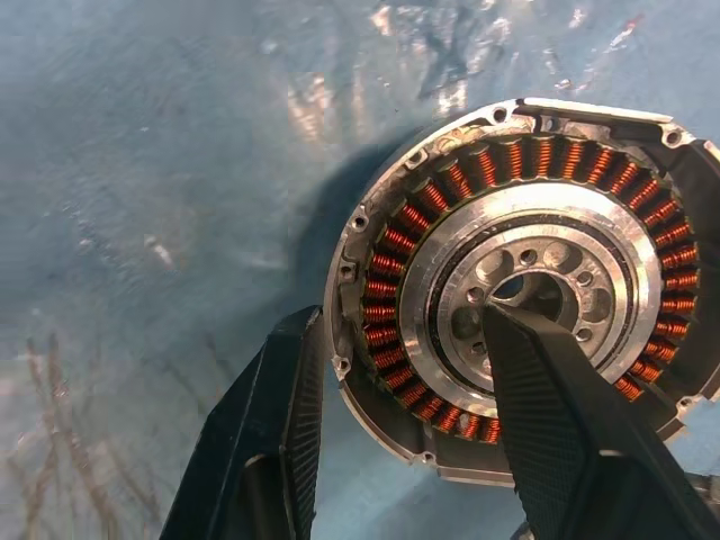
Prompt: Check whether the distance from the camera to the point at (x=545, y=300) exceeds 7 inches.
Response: no

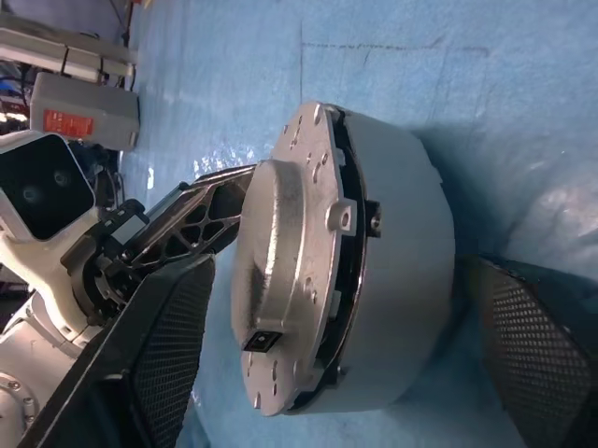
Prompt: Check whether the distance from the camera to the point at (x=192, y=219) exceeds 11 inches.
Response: no

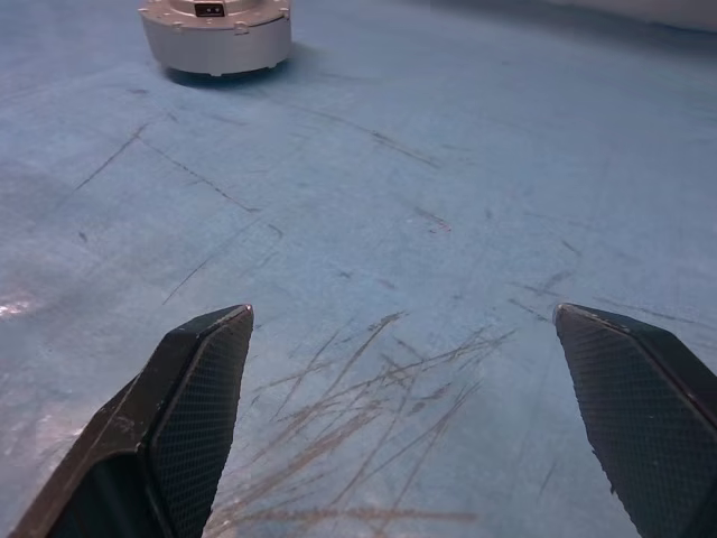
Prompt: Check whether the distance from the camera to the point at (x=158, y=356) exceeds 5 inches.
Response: no

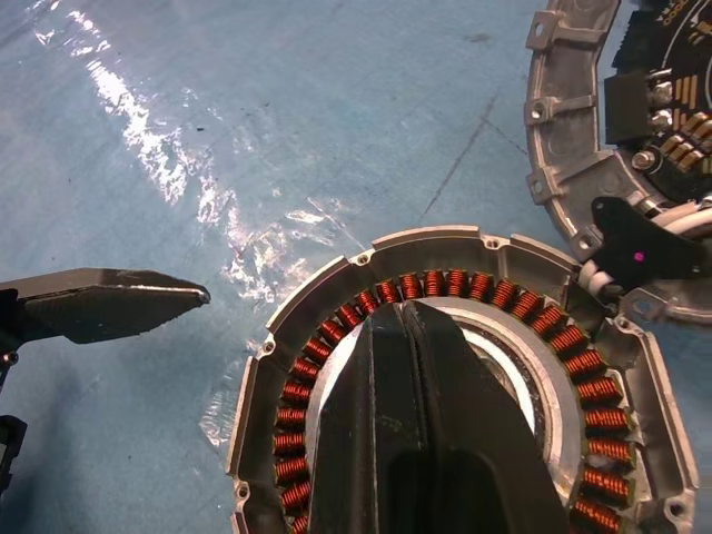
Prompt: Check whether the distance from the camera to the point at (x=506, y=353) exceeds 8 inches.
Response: no

